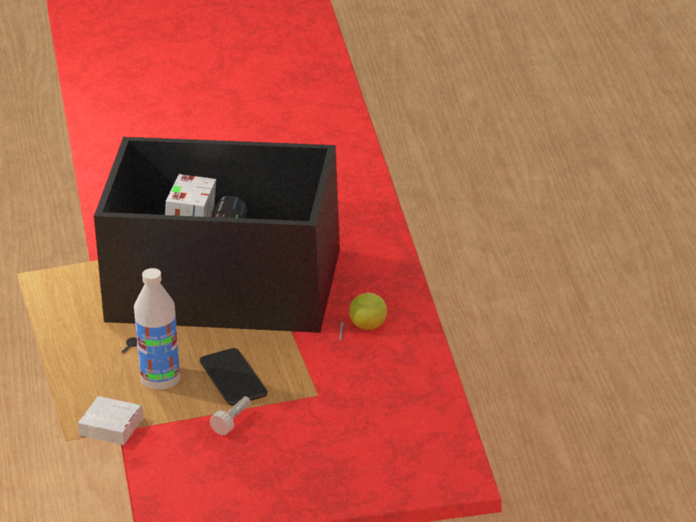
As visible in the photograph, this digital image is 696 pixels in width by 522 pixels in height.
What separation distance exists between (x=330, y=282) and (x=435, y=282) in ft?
4.884

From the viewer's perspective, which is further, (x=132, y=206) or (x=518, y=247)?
(x=518, y=247)

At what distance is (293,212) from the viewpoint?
16.579 ft

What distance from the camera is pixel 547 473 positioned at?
5.864 meters

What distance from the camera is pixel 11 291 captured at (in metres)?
6.480

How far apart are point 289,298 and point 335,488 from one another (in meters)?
0.448

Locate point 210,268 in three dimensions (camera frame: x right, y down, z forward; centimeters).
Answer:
(-23.4, 1.3, 484.1)

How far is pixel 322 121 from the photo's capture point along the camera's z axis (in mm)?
5475

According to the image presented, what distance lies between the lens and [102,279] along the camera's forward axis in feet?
16.020

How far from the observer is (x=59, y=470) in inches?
233.22

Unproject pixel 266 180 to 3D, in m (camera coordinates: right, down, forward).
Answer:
(-0.144, -0.142, 5.024)

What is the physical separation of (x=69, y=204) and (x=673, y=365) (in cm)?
154.7

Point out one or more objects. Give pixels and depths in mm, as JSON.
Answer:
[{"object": "phone", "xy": [233, 375], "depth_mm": 4776}, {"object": "bottle", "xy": [156, 334], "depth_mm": 4702}]

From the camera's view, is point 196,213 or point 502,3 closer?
point 196,213

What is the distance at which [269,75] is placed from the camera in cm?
562.7

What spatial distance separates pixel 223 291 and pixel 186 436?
31.9 cm

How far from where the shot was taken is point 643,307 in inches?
249.99

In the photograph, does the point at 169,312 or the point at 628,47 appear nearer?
the point at 169,312
